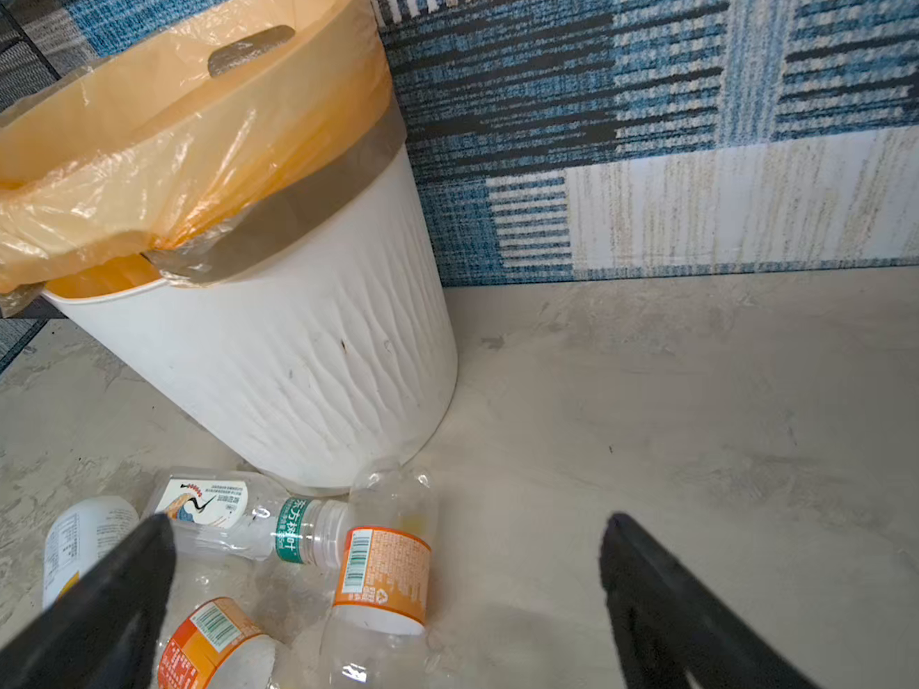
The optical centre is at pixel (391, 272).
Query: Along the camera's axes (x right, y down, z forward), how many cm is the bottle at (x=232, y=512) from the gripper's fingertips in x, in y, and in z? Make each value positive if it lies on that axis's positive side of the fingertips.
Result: (-11.2, 10.9, 24.5)
